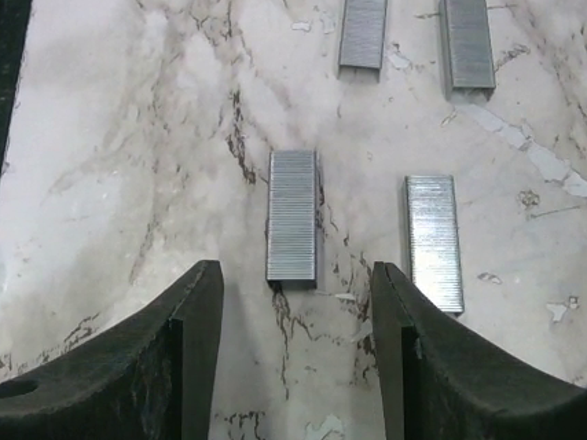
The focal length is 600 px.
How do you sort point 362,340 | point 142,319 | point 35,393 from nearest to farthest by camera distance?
point 35,393, point 142,319, point 362,340

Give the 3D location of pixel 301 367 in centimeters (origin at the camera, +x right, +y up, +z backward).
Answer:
(0.2, -3.6, -14.7)

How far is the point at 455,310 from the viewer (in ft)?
0.47

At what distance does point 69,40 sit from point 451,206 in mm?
126

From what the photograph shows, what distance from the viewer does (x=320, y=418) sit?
0.468 feet

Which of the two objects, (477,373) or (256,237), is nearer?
(477,373)

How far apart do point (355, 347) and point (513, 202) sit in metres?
0.06

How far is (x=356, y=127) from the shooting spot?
0.17 meters

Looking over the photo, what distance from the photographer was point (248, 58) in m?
0.18

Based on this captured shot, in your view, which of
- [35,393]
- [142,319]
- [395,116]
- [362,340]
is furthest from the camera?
[395,116]

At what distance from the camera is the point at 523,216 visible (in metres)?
0.16

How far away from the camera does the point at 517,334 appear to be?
14.7 centimetres

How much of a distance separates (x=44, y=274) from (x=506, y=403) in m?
0.13

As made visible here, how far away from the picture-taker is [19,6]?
0.20 m

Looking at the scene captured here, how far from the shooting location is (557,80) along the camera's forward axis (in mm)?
172

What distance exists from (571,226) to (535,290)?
2.1 cm

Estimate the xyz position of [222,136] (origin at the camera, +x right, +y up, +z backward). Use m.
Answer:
(-0.020, 0.024, -0.171)

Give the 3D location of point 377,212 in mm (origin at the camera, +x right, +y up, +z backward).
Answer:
(23, 2, -160)

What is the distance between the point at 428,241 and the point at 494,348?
0.06 m

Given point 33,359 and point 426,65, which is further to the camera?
point 426,65

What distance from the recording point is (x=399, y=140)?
167 mm

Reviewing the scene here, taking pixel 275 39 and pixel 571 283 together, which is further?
pixel 275 39

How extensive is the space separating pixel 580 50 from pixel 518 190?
5.2 centimetres
